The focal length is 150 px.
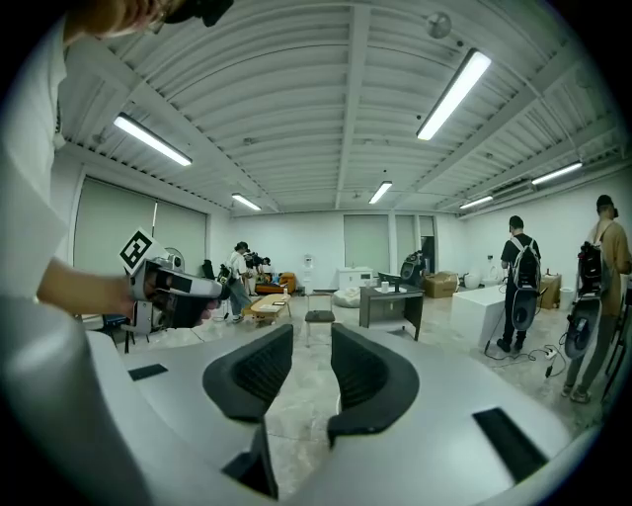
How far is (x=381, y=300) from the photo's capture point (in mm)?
2159

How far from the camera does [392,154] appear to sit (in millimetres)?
2126

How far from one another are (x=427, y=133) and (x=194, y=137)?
290.4 cm

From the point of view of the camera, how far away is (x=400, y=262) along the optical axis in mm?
4779

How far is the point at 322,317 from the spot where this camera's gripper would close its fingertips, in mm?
2000

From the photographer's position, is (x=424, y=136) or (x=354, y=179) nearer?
(x=424, y=136)

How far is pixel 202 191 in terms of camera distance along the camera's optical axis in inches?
130.84

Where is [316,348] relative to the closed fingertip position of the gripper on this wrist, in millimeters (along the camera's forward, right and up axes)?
(1725, 69, -1262)

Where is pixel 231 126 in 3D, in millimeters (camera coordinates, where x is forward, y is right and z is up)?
(1452, -1035, 1622)

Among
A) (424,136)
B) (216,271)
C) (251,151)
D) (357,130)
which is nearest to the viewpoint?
(424,136)

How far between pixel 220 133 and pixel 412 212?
5.847 metres

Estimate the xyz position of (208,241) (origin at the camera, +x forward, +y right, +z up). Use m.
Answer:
(4.259, -3.310, 0.325)

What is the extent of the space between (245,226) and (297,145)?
13.019ft

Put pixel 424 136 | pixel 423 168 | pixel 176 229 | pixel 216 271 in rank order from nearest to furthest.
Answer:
pixel 424 136 < pixel 423 168 < pixel 176 229 < pixel 216 271

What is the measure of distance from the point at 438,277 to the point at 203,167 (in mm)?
6477

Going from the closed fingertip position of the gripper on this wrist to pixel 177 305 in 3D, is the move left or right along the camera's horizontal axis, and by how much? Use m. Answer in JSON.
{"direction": "left", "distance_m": 0.215}

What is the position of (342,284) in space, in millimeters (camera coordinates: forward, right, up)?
(4392, 908, -975)

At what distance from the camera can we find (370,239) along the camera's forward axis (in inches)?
193.74

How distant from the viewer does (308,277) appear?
4.832 meters

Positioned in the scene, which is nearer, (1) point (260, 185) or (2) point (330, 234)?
(1) point (260, 185)

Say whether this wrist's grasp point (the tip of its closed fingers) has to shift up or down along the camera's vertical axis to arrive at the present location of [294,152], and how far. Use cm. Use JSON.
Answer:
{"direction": "up", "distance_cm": 169.5}

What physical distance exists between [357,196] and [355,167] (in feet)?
2.661

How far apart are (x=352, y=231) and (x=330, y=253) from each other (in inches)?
41.70

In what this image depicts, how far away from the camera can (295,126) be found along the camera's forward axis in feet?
5.299

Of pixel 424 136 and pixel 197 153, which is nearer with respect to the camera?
pixel 424 136

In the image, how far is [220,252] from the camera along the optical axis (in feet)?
15.499

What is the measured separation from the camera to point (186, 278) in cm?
16.5
